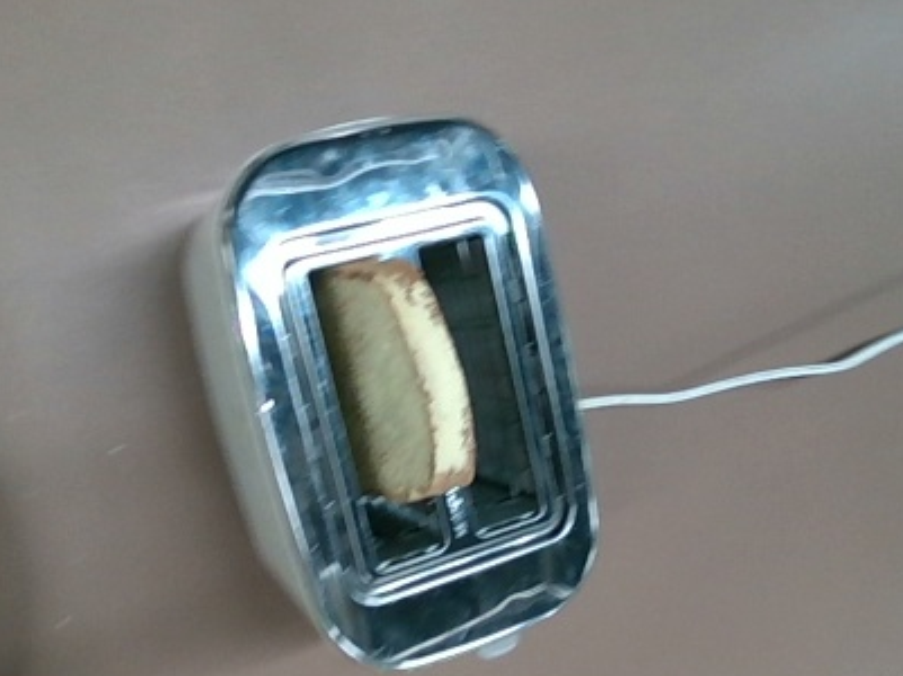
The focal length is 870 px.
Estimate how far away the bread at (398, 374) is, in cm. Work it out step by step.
Real span ≈ 10.0 cm
Endpoints: (372, 262), (427, 497)
Span in pixels = sqrt((427 - 372)^2 + (497 - 262)^2) = 241 px
Distance = focal length * real span / span in pixels = 870 * 10.0 / 241 = 36.1 cm
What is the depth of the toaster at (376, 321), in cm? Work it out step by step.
Real span ≈ 24.6 cm
Endpoints: (335, 127), (448, 656)
Span in pixels = sqrt((448 - 335)^2 + (656 - 127)^2) = 541 px
Distance = focal length * real span / span in pixels = 870 * 24.6 / 541 = 39.6 cm
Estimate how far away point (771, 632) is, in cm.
71.5
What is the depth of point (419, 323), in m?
0.34
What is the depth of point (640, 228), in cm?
63.5
